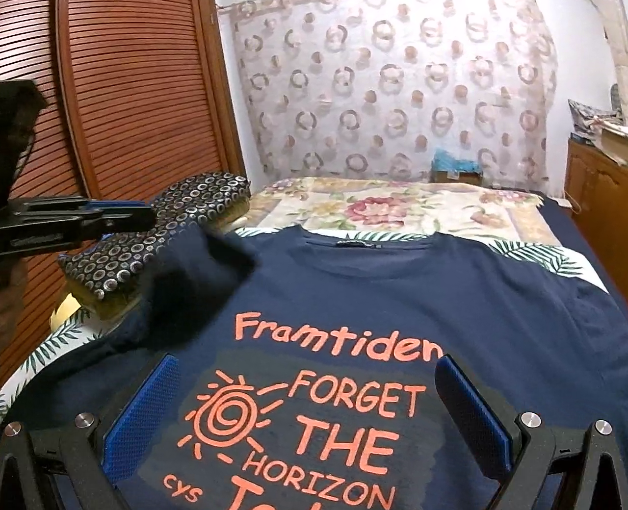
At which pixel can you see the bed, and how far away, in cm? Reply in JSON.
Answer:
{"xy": [388, 208], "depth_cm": 114.1}

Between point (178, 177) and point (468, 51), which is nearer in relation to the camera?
point (178, 177)

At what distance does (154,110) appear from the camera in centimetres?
96.6

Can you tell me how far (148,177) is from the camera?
3.243ft

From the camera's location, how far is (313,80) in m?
1.896

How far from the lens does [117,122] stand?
32.18 inches

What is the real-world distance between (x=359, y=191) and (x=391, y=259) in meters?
1.047

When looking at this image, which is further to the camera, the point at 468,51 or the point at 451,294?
the point at 468,51

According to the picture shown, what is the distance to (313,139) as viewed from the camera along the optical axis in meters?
2.122

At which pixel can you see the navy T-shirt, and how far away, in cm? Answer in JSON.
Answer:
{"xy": [408, 288], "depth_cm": 29.9}

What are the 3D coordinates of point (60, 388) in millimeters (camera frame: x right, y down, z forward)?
(-273, 140, 226)

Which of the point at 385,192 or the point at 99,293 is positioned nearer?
the point at 99,293

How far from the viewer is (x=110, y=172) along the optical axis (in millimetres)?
821

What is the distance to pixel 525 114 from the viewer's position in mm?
1469

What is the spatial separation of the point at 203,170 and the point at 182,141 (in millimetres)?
176

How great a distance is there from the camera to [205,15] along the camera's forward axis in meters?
1.082

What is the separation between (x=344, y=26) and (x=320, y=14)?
7.51 inches

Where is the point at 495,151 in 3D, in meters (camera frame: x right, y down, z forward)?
(1.169, -0.677, 1.676)

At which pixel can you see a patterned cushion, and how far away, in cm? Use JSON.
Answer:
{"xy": [153, 239], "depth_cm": 40.2}

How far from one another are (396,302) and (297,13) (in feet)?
7.244
